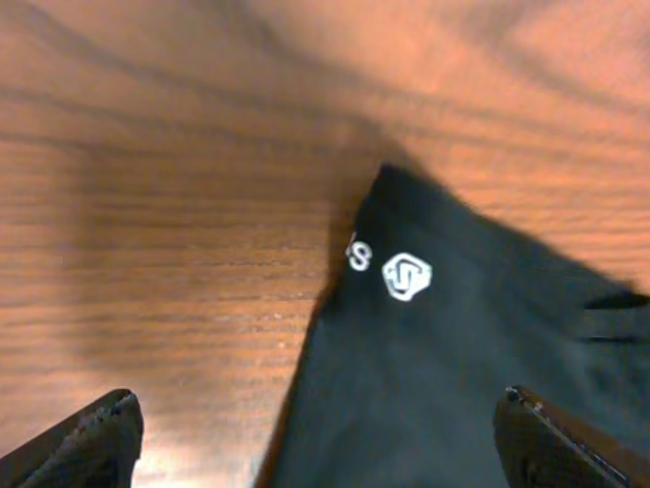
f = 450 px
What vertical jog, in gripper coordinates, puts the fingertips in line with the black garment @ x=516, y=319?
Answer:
Down: 0.035 metres.
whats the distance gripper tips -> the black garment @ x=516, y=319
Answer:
0.122 metres.
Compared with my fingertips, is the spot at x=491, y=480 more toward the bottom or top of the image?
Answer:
Bottom.
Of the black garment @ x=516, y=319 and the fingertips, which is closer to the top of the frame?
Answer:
The black garment @ x=516, y=319.
